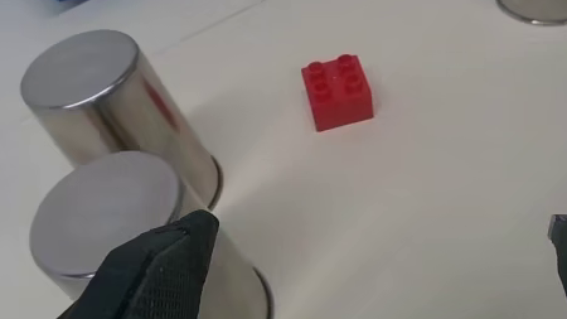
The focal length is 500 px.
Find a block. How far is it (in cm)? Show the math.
Position in the image: (337, 93)
Endpoints: (307, 99), (368, 84)
Size in pixels = sqrt((368 - 307)^2 + (99 - 84)^2) = 63 px
Real size ≈ 3.0 cm
Distance = focal length * real size / size in pixels = 500 * 3.0 / 63 = 23.8 cm
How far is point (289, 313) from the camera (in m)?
0.19
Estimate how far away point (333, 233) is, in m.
0.21
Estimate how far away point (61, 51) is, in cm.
18.4
